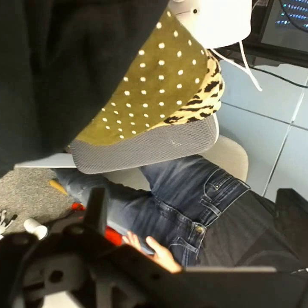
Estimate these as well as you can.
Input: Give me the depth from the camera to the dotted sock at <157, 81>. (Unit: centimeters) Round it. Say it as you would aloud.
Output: twenty-five centimetres
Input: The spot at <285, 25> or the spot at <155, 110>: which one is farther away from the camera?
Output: the spot at <285, 25>
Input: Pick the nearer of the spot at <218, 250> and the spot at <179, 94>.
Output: the spot at <179, 94>
